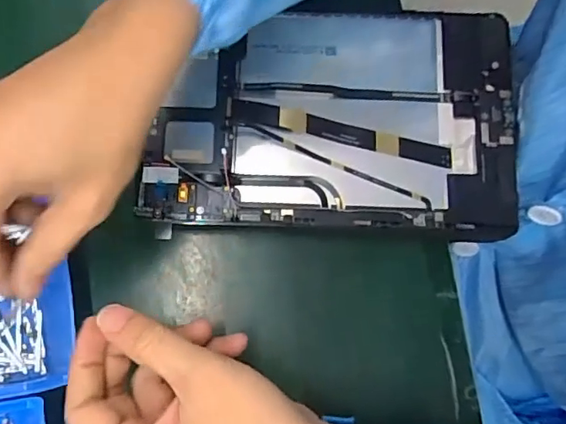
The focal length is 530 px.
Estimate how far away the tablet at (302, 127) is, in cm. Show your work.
Edge pixels: (146, 139), (514, 143)
Physical size ≈ 24.0 cm
Apparent size = sqrt((514 - 146)^2 + (143 - 139)^2) = 368 px
Distance = focal length * physical size / apparent size = 530 * 24.0 / 368 = 34.6 cm
